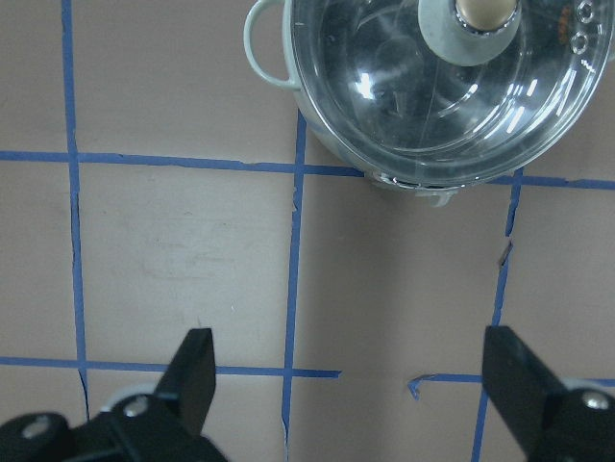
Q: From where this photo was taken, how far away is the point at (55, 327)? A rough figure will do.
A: 48 cm
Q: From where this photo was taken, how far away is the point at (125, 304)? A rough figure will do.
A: 48 cm
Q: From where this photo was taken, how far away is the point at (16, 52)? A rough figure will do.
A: 44 cm
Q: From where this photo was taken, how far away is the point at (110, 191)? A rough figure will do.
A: 47 cm
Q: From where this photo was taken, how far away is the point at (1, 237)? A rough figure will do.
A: 47 cm
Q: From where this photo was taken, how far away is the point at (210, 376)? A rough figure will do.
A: 14 cm
